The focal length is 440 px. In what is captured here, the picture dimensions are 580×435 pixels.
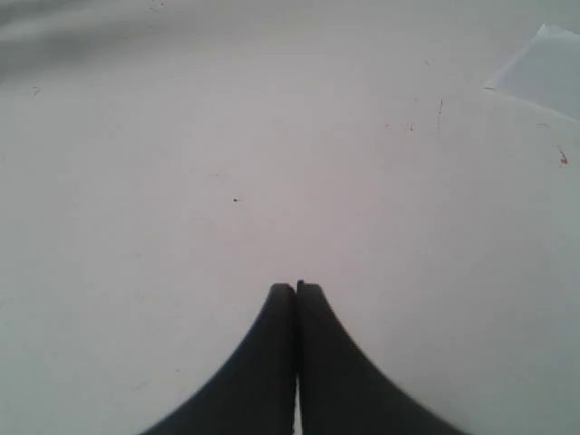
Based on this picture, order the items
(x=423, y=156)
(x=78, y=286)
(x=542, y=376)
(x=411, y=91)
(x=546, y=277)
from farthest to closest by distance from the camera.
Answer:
1. (x=411, y=91)
2. (x=423, y=156)
3. (x=78, y=286)
4. (x=546, y=277)
5. (x=542, y=376)

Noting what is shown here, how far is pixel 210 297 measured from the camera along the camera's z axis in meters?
0.250

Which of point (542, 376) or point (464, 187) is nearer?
point (542, 376)

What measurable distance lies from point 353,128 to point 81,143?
221 mm

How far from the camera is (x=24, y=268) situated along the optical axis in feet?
0.921

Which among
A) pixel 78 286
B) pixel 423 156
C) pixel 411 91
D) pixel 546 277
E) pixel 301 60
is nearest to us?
pixel 546 277

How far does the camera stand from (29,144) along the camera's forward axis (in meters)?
0.374

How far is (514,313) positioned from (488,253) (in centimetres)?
3.7

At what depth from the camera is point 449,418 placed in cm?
19.3

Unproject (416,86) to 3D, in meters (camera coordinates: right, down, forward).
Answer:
(0.105, -0.091, 0.367)

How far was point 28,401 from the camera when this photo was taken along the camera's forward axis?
22.1 centimetres

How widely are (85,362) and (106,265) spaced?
6.1 cm

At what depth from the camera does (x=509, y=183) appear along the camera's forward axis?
280mm

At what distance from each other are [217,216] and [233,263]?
0.135 feet

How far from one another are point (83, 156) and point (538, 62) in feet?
1.221

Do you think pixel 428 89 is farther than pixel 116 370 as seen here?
Yes

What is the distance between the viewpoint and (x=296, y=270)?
0.836 feet

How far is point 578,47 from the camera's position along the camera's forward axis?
36.7 centimetres

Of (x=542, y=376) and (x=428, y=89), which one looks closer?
(x=542, y=376)

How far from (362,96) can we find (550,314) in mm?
213

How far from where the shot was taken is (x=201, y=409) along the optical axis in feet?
0.214

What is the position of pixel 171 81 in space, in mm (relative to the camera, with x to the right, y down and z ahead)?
(-110, -109, 421)

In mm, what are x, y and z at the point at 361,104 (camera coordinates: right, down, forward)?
(58, -74, 358)
